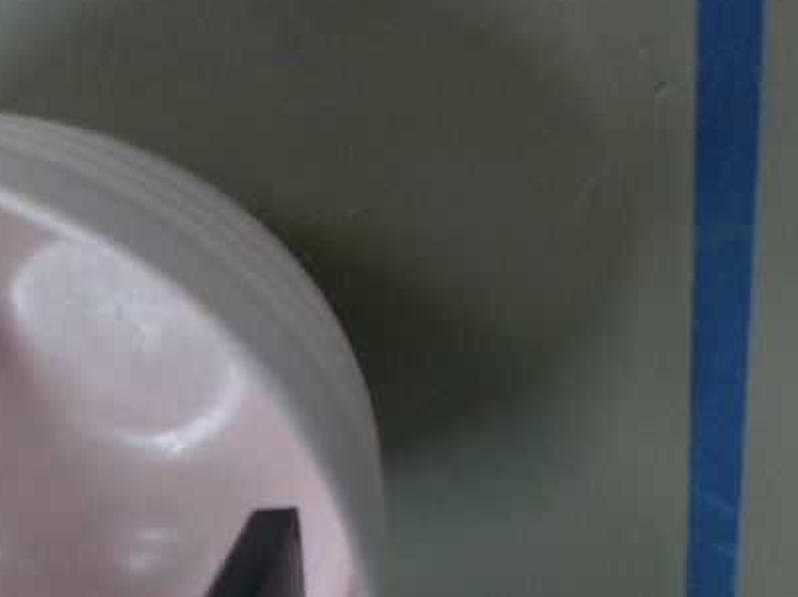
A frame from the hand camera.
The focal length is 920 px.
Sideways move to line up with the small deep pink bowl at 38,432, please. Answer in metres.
left: 0.100
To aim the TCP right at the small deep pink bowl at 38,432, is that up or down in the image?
up
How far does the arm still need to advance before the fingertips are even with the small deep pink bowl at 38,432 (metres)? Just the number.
0.016
